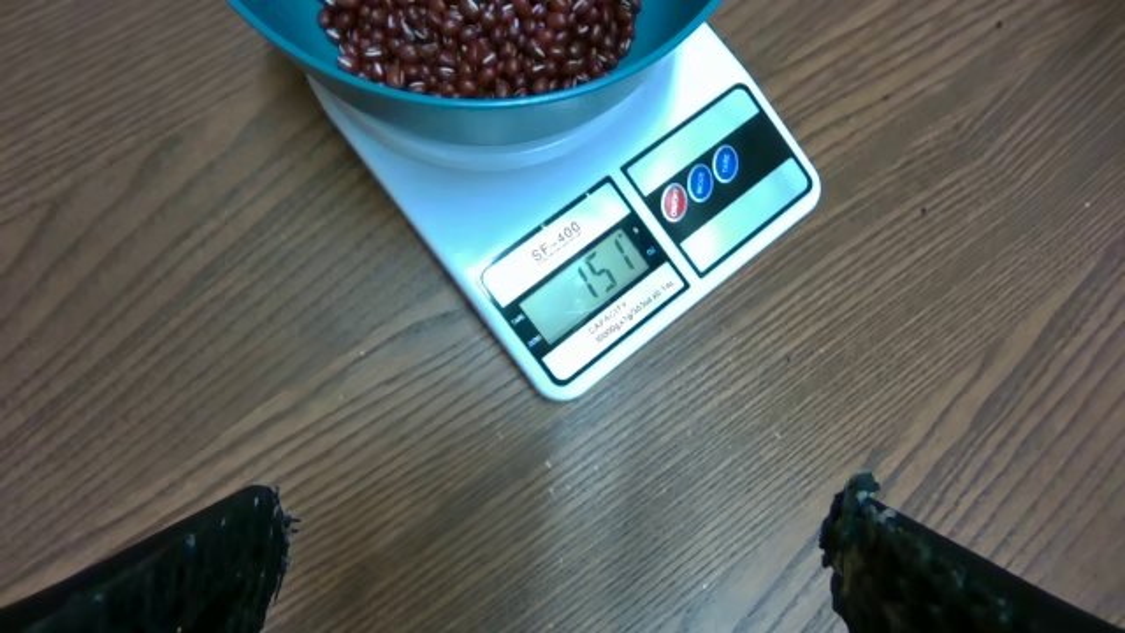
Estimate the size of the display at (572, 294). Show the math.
True span ~ 5.2 cm
Edge pixels: (532, 324), (635, 248)
Apparent span = sqrt((635 - 532)**2 + (324 - 248)**2) = 128 px
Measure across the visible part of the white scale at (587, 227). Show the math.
True span ~ 15.1 cm
Edge pixels: (432, 249), (716, 35)
Apparent span = sqrt((716 - 432)**2 + (249 - 35)**2) = 356 px
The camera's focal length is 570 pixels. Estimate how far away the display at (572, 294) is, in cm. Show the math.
Depth = focal length * true span / apparent span = 570 * 5.2 / 128 = 23.2 cm
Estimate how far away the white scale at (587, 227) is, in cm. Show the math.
Depth = focal length * true span / apparent span = 570 * 15.1 / 356 = 24.2 cm
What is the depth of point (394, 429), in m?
0.23
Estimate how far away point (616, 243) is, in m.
0.23
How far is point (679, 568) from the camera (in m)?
0.23
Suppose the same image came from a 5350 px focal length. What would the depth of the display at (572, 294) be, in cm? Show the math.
Depth = focal length * true span / apparent span = 5350 * 5.2 / 128 = 217.3 cm
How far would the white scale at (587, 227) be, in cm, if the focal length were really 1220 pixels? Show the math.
Depth = focal length * true span / apparent span = 1220 * 15.1 / 356 = 51.7 cm
